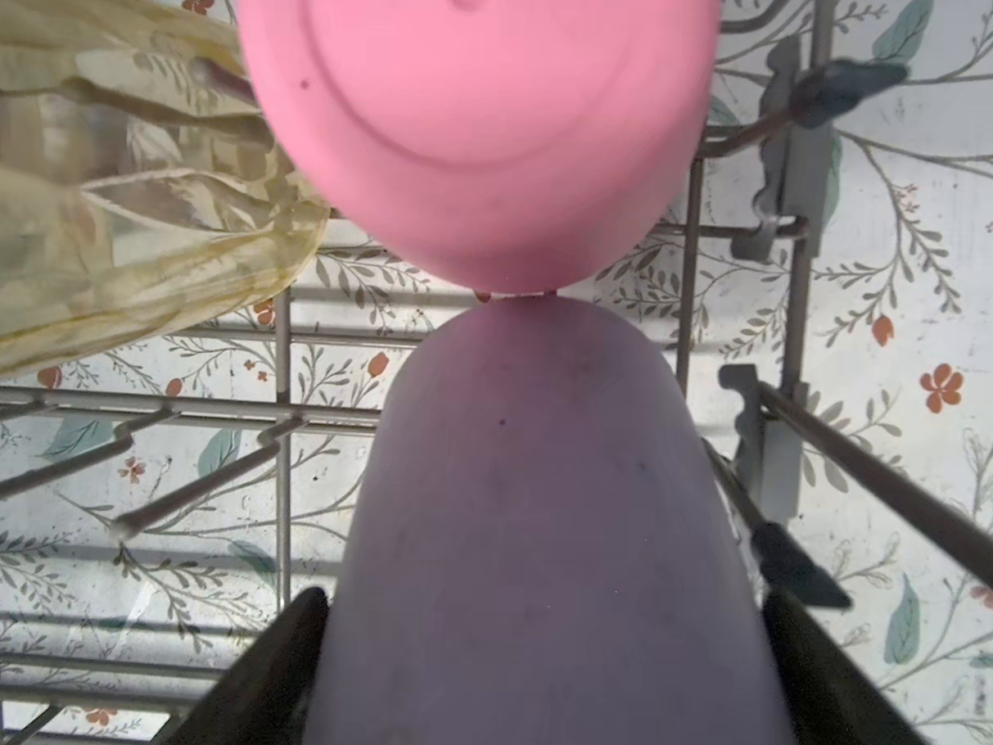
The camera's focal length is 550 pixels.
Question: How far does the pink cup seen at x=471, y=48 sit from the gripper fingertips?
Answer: about 0.084 metres

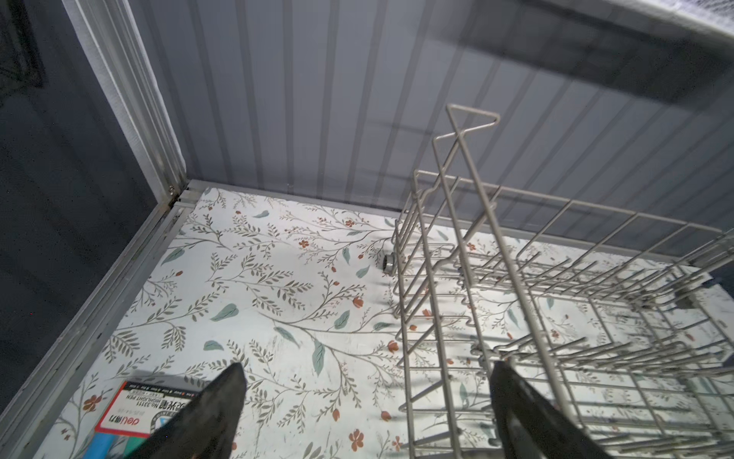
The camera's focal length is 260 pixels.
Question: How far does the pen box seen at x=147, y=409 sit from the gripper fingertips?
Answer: about 0.278 metres

